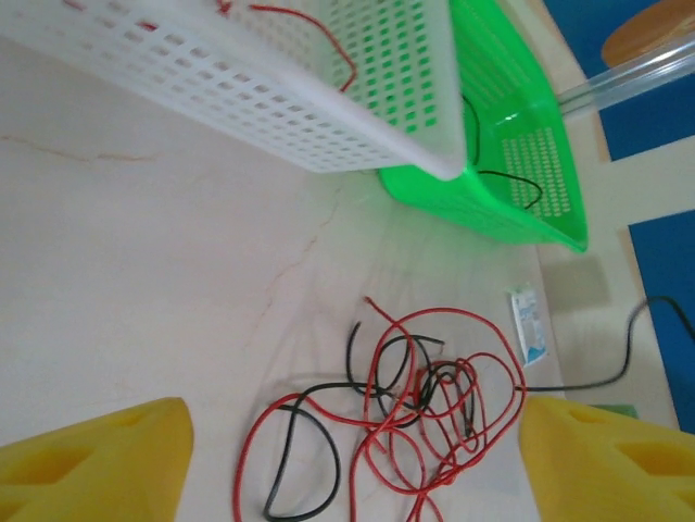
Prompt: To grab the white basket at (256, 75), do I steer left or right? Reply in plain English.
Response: The lateral correction needed for the white basket is to the left.

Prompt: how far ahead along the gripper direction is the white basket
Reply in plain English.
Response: The fingertips would draw level with the white basket after a forward move of 0.122 m.

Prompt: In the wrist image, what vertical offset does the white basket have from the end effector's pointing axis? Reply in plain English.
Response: The vertical component of the white basket's offset from the gripper axis, in the wrist image, is 0.065 m up.

